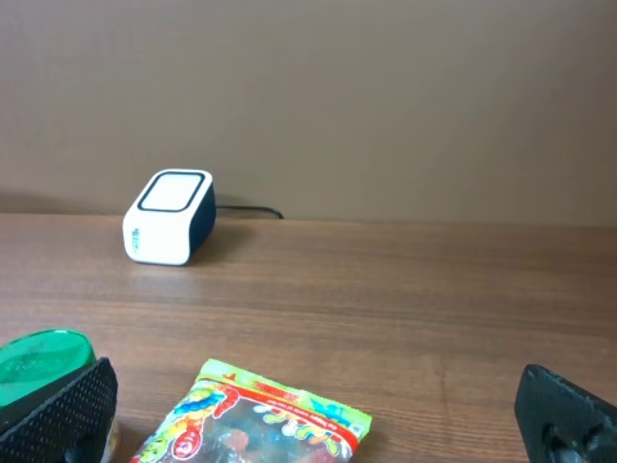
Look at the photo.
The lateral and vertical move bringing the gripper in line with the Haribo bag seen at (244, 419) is 4.6 centimeters left and 14.8 centimeters down.
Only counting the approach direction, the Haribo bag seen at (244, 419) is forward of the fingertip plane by 11.8 centimeters.
